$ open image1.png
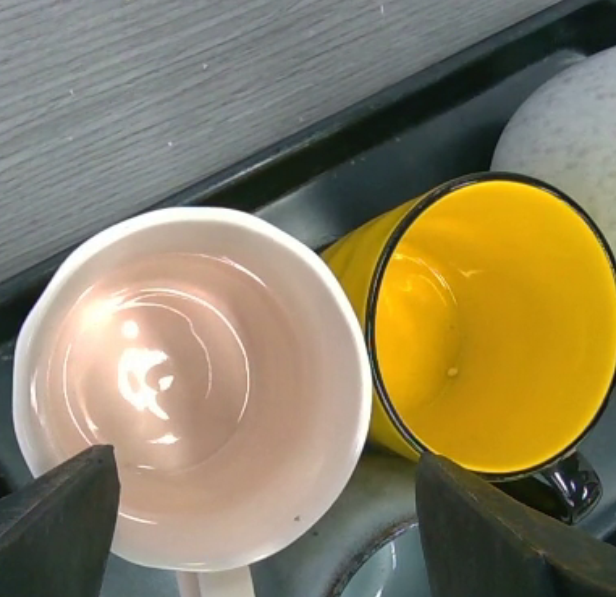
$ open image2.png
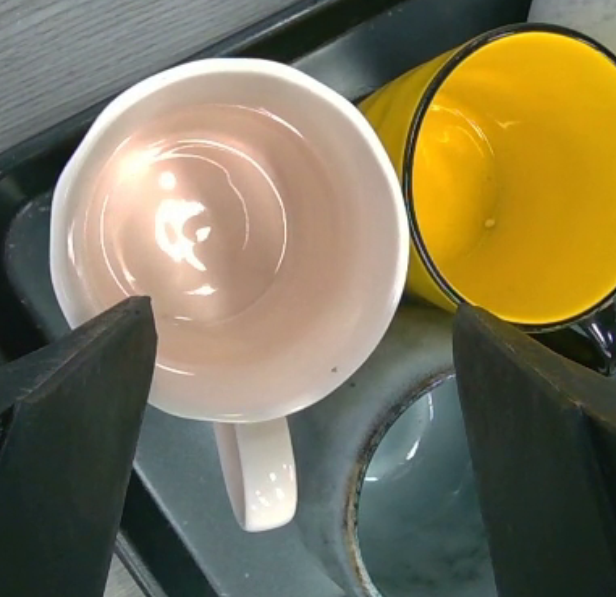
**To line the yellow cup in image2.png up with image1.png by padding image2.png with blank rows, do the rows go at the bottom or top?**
Top

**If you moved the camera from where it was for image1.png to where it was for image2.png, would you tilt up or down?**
Down

